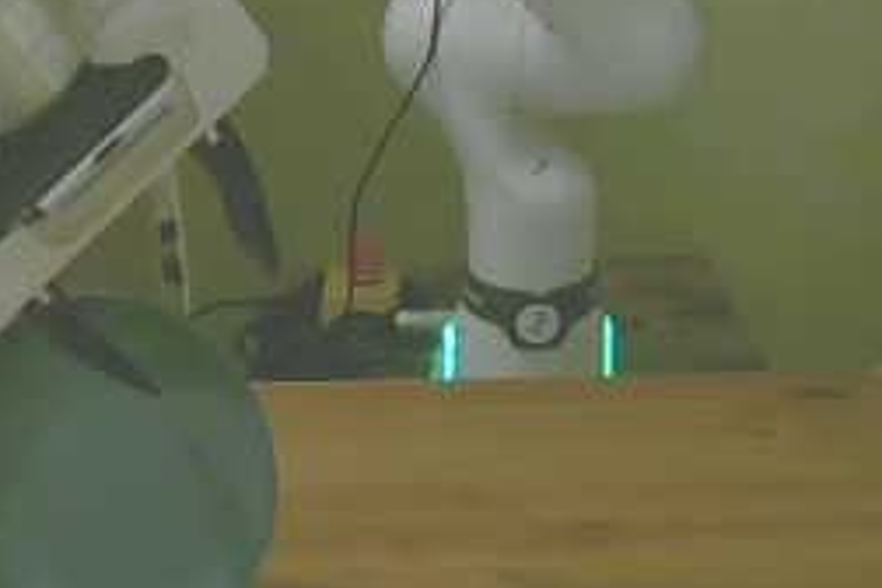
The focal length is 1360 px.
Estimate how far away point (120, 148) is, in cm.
60.4
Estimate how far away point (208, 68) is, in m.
0.608
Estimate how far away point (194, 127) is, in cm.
62.1
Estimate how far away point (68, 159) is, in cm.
59.2
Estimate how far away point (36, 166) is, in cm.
58.8
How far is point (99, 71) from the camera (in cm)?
58.2
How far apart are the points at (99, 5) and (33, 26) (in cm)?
5.3
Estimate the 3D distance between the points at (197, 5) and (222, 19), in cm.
1.4
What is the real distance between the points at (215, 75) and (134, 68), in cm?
3.9
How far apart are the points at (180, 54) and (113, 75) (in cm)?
3.2
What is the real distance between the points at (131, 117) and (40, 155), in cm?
4.4
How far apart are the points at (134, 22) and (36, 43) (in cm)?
6.1
